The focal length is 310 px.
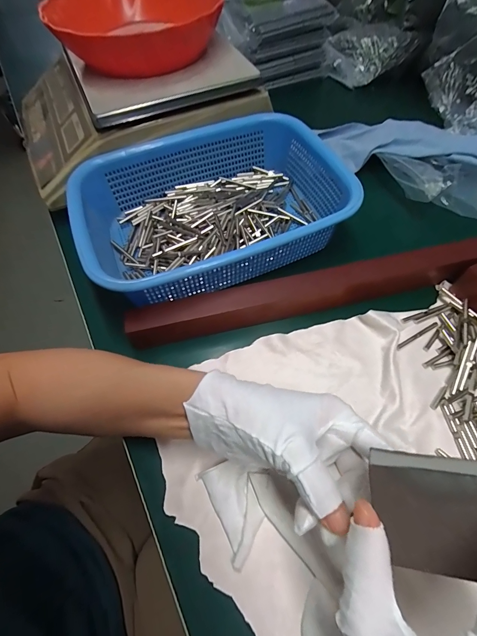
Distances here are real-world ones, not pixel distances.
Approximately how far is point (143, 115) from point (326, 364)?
0.333m

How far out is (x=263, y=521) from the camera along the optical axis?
0.233m

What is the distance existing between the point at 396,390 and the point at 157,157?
364mm

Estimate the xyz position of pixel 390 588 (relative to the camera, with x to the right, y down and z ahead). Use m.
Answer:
(0.071, 0.126, 0.141)

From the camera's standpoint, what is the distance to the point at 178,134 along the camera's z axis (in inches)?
14.45

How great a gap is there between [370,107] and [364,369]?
0.574 meters

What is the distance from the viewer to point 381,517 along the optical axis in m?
0.156

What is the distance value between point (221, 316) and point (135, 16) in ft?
1.473

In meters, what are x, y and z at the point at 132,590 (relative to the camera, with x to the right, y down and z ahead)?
(-0.120, 0.310, 0.353)

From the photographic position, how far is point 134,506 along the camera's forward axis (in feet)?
1.365

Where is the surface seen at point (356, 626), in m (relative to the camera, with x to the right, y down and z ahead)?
(0.055, 0.142, 0.140)

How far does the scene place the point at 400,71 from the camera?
0.540 metres

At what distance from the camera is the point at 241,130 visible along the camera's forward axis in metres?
0.385

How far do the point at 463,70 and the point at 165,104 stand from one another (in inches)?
17.21

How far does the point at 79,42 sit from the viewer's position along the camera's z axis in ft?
1.035

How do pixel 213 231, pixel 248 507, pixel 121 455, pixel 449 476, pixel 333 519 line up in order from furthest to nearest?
pixel 121 455 > pixel 213 231 > pixel 248 507 > pixel 333 519 > pixel 449 476

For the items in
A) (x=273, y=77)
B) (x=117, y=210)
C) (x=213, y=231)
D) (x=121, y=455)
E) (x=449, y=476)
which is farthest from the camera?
(x=273, y=77)

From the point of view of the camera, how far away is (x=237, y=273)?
315 millimetres

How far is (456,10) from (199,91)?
18.28 inches

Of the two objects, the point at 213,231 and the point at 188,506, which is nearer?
the point at 188,506

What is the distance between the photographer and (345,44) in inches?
21.34

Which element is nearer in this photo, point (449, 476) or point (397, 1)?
point (449, 476)

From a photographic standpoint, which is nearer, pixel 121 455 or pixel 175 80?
pixel 175 80
